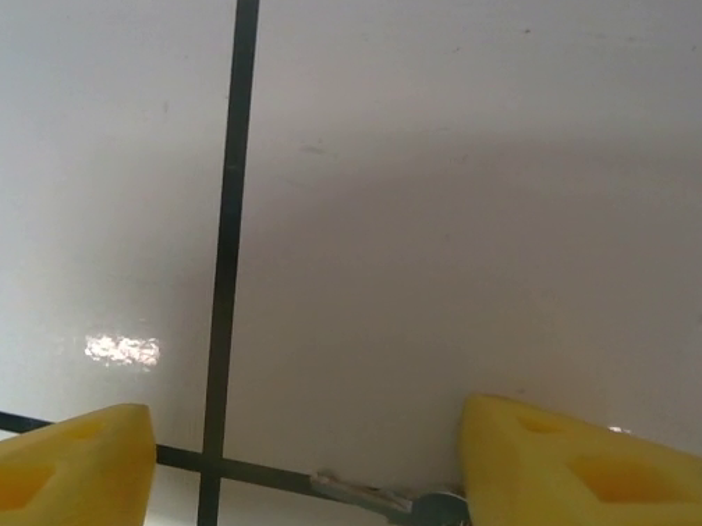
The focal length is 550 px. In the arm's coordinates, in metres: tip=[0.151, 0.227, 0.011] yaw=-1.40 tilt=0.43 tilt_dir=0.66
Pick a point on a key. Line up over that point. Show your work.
Key: pixel (436, 523)
Where the gripper would land: (311, 419)
Error right in the image ≈ 0.021 m
Error up in the image ≈ -0.018 m
Image right, in the arm's axes = (cos(yaw), sin(yaw)) = (cos(-1.40), sin(-1.40)) = (0.170, -0.985)
Image up, in the arm's axes = (-sin(yaw), cos(yaw)) = (0.985, 0.170)
Move = error right × image right + error up × image up = 0.021 × (0.170, -0.985) + (-0.018) × (0.985, 0.170) = (-0.014, -0.024) m
New position = tip + move = (0.151, 0.227) + (-0.014, -0.024) = (0.137, 0.203) m
Length of the move = √((-0.014)² + (-0.024)²) = 0.028 m
Already lined up (within 0.02 m)? 0.028 ≥ 0.02, so no
